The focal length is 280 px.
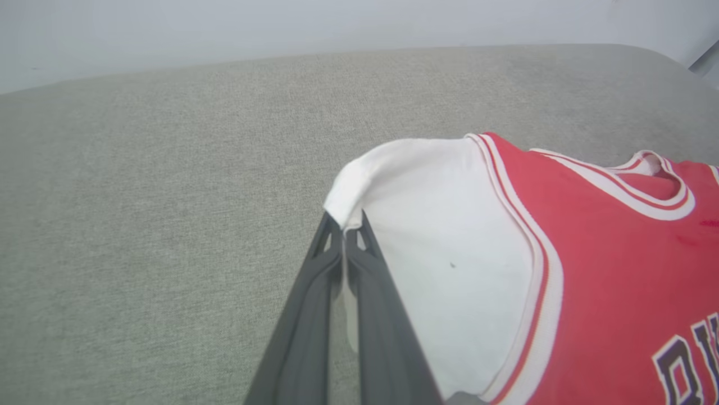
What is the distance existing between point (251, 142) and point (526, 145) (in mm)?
250

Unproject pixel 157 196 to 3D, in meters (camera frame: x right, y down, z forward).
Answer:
(-0.152, 0.003, 0.205)

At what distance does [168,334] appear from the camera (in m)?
0.155

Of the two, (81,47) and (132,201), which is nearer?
(132,201)

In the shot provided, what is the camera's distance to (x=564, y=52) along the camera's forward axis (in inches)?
15.22

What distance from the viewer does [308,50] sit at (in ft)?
1.627

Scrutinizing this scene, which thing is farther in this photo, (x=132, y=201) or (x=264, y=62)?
(x=264, y=62)

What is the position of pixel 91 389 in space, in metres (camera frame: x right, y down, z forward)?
(-0.145, 0.107, 0.138)

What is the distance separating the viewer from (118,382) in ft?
0.461

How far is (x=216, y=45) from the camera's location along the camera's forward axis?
0.456 metres

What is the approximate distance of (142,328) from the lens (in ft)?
0.509

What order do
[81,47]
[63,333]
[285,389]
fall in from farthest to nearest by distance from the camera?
1. [81,47]
2. [63,333]
3. [285,389]

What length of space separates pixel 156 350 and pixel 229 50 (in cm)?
47.4

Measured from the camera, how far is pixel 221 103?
0.272m

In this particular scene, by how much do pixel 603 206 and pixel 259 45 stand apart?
0.523 m

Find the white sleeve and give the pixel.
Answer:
[438,236]

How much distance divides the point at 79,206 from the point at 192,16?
36.2 centimetres

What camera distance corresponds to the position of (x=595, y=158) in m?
0.252
